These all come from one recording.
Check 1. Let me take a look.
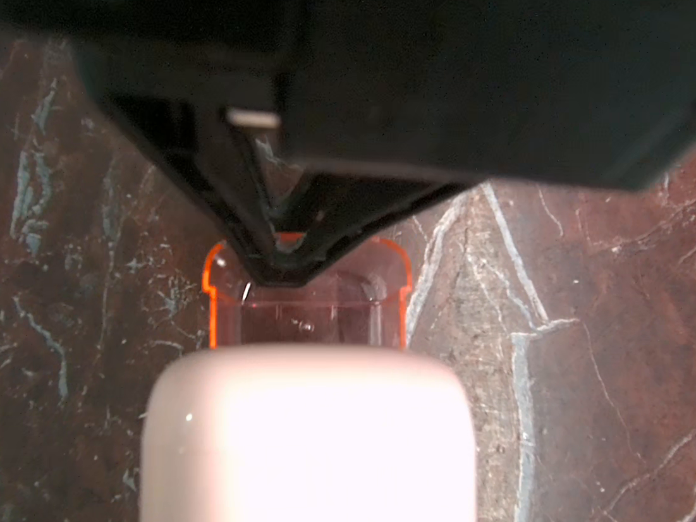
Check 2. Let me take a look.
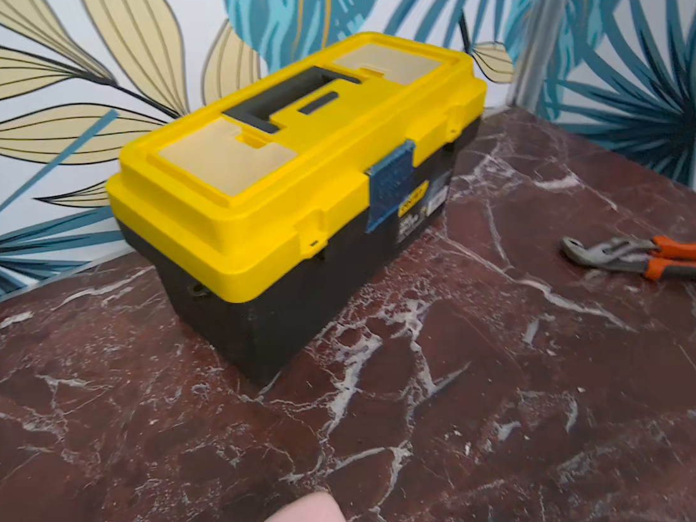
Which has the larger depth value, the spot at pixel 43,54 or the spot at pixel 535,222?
My answer is the spot at pixel 535,222.
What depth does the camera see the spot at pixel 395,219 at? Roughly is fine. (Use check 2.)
It's roughly 46 cm from the lens.
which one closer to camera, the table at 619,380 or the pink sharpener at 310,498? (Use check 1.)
The pink sharpener is closer to the camera.
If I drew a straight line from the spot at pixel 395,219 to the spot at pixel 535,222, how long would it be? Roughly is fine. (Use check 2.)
My estimate is 22 cm.
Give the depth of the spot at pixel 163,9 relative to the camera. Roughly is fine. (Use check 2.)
Close to 45 cm.
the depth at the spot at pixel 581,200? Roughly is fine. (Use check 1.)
The camera is 16 cm from the spot at pixel 581,200.
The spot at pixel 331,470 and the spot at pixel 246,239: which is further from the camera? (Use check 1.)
The spot at pixel 246,239.
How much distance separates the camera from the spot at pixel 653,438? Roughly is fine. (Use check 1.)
Depth: 15 cm.
